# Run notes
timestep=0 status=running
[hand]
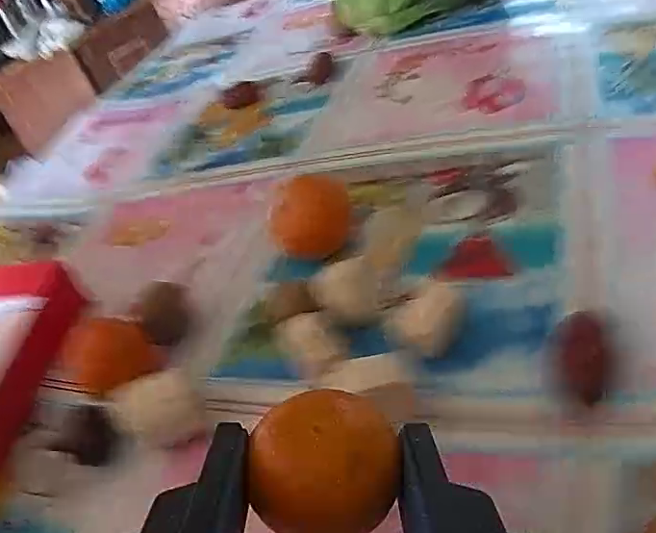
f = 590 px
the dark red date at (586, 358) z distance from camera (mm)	147
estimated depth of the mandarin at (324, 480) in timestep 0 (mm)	102
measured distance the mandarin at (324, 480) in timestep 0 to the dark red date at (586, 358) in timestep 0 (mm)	84
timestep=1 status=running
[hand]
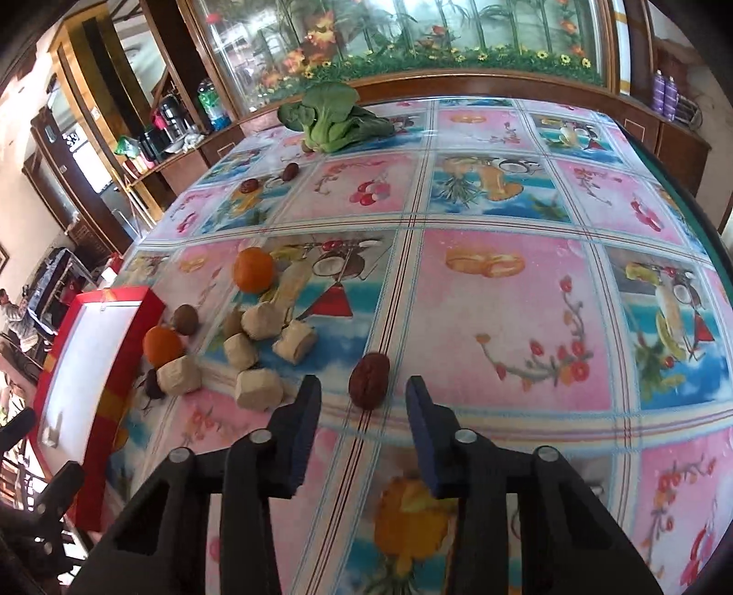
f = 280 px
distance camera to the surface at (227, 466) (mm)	62
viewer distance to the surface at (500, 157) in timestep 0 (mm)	251
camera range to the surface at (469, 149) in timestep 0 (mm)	264
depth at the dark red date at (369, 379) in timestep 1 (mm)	133
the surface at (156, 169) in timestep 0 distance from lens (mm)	383
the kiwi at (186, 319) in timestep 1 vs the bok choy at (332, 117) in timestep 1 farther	bok choy
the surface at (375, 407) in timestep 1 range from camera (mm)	138
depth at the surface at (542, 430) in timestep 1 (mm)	106
